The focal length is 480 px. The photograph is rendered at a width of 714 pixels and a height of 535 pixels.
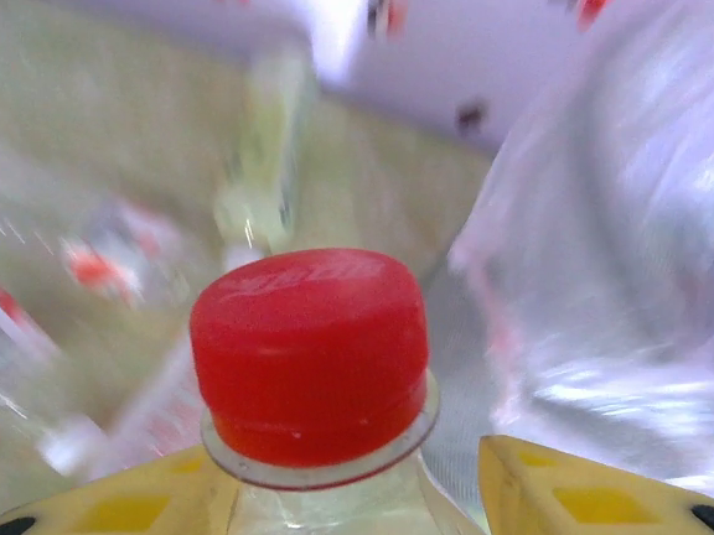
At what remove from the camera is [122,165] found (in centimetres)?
41.1

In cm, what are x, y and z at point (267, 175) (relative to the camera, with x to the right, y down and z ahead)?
(-7.1, -7.3, 38.0)

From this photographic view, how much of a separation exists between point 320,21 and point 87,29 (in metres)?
0.224

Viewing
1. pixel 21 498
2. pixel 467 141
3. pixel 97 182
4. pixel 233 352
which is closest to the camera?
pixel 233 352

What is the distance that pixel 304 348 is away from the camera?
0.063 metres

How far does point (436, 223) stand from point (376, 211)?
0.210 feet

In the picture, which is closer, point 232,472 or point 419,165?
point 232,472

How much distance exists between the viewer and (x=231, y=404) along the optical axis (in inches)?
2.62

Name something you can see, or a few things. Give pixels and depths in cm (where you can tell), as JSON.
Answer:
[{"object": "clear bag", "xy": [621, 219]}, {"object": "red cap", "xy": [310, 344], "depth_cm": 6.3}]

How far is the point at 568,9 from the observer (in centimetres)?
41.1

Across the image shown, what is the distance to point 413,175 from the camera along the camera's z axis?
50.2cm

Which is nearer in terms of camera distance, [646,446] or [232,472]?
[232,472]

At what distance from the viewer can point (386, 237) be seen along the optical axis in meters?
0.461

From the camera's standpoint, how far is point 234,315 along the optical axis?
0.223 feet

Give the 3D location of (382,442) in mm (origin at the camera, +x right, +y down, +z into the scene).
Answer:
(4, 25, 70)

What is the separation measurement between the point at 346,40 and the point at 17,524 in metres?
0.487

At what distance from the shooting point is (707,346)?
13.4cm

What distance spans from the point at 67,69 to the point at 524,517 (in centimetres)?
51.3
